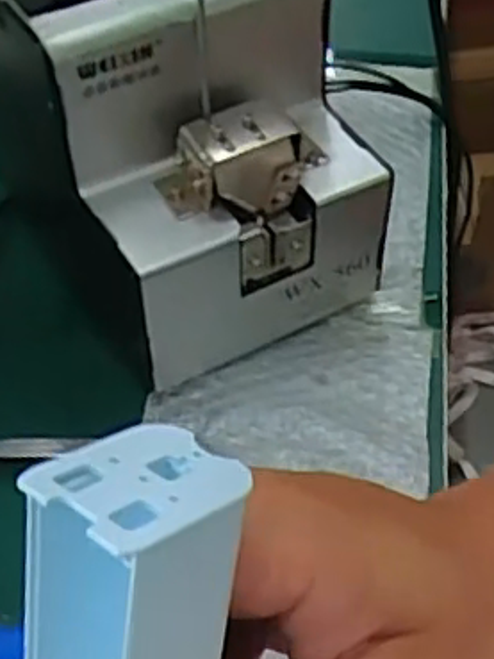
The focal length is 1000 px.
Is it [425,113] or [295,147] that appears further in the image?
[425,113]

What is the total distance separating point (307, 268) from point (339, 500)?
243 millimetres

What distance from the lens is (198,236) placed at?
0.409 meters

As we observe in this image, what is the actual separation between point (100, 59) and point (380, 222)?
0.140 meters

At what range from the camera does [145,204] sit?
419mm

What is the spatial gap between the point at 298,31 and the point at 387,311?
13.6cm

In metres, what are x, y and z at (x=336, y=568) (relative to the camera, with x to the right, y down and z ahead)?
(0.018, 0.049, 0.200)

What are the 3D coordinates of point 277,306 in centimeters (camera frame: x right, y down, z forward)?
(1.4, -1.0, 45.1)

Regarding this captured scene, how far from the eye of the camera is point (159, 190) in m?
0.425

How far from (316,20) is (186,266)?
0.405 ft

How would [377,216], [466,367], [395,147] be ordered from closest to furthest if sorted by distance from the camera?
[377,216]
[395,147]
[466,367]

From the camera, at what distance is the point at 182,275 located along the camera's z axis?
1.340 ft

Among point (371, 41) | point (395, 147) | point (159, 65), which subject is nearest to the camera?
point (159, 65)

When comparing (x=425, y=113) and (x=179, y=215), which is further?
(x=425, y=113)

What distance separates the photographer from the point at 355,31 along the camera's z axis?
79.6 cm

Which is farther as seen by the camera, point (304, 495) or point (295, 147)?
point (295, 147)

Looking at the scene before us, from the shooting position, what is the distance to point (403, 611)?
0.668 ft

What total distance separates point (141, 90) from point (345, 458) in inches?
6.70

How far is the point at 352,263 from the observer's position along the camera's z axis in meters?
0.458

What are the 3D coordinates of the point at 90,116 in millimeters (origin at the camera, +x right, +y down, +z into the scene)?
(-62, -84, 410)

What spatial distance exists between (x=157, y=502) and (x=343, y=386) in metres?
0.301

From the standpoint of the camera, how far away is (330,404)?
0.441m

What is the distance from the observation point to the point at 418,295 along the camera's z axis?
49.4 cm
